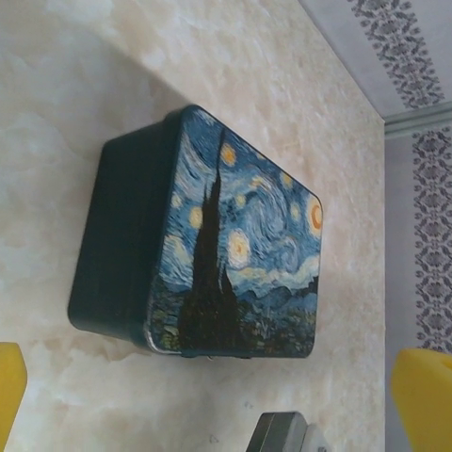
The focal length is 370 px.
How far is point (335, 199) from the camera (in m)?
0.534
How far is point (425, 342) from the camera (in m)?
0.696
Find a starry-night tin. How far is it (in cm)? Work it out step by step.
Position in the image: (200, 251)
Edges: (184, 355), (230, 131)
Apparent span = sqrt((230 - 184)^2 + (355 - 131)^2) = 229 px
Real span: about 12.7 cm
Depth = focal length * real span / apparent span = 370 * 12.7 / 229 = 20.5 cm
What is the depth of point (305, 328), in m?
0.278
